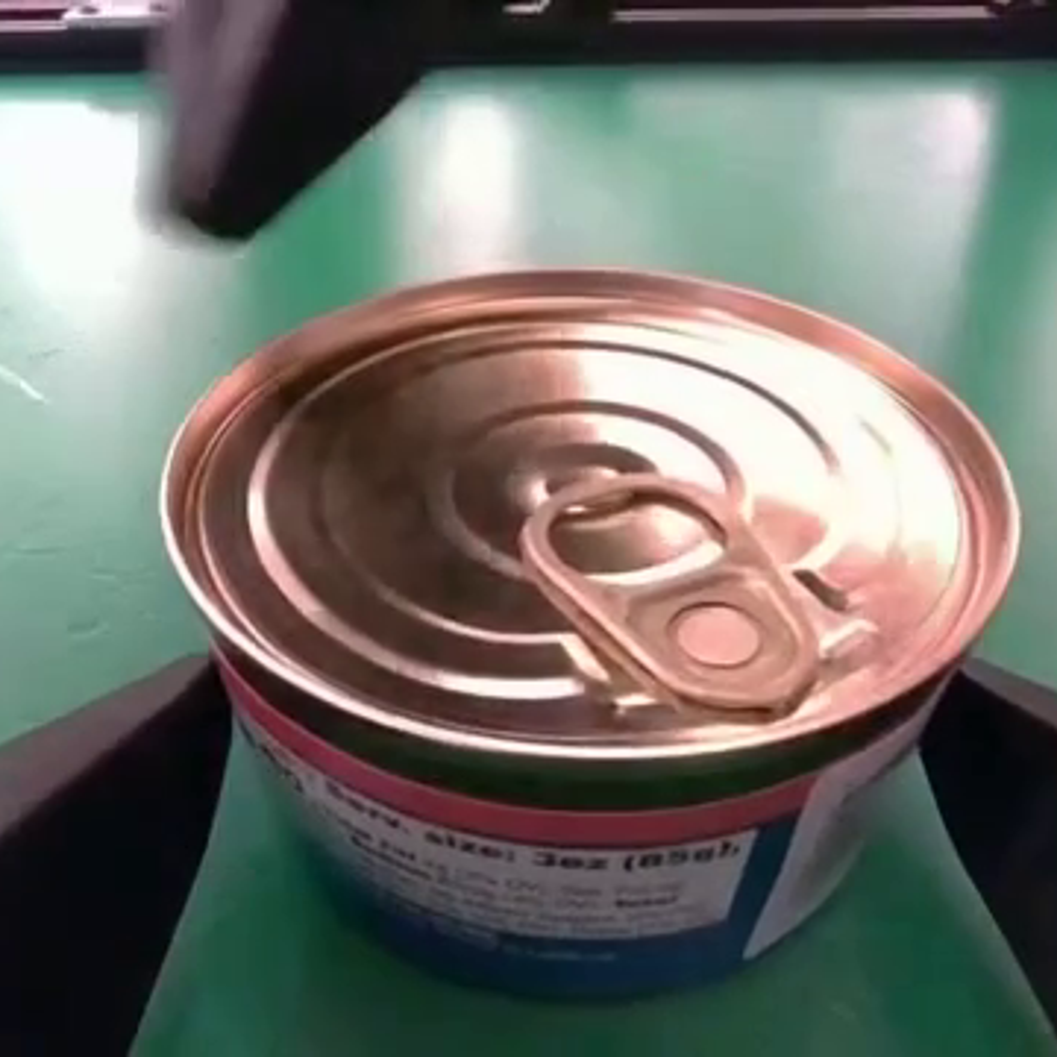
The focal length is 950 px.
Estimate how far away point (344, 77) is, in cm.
13.8
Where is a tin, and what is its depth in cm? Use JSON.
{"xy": [591, 524], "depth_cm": 8.8}
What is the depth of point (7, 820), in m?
0.067
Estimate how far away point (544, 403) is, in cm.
10.4
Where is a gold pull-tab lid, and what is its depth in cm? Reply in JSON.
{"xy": [703, 632], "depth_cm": 7.7}
